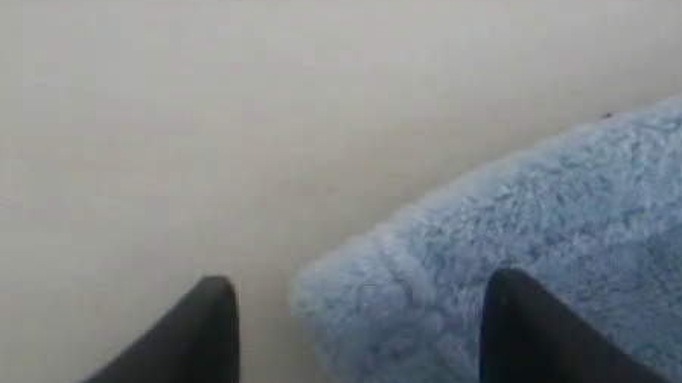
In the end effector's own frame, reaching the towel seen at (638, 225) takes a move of five centimetres to the right, one centimetre up and two centimetres forward.
